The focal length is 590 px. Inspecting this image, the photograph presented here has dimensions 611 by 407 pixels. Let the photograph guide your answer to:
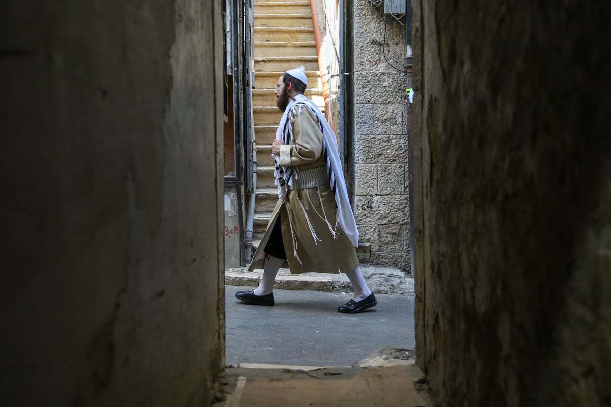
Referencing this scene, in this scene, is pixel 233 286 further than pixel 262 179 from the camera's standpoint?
No

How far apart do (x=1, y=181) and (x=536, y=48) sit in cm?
92

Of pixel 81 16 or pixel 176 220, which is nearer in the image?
pixel 81 16

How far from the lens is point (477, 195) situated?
4.88ft

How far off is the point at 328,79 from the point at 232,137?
8.22ft

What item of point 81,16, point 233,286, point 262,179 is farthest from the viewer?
point 262,179

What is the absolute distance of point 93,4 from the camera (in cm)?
105

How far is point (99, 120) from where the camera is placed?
1.09 metres

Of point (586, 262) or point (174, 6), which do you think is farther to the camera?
point (174, 6)

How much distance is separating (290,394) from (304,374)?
0.88ft

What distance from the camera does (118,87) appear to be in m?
1.18

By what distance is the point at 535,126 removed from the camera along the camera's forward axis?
1104mm

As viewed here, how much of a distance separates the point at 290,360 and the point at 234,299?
5.98ft

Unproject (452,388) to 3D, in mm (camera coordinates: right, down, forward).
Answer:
(451, 565, 1812)

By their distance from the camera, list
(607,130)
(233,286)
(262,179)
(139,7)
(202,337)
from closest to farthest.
(607,130) < (139,7) < (202,337) < (233,286) < (262,179)

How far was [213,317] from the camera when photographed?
2145 mm

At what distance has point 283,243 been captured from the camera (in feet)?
15.0

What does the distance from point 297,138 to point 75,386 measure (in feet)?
11.9

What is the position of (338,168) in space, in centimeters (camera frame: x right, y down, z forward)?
(25, -27, 458)

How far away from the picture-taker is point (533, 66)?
43.5 inches

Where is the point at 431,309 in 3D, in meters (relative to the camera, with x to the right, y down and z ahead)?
(0.47, 0.40, 2.22)

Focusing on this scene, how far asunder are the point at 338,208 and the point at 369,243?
1.59 metres

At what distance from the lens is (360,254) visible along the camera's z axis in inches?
237
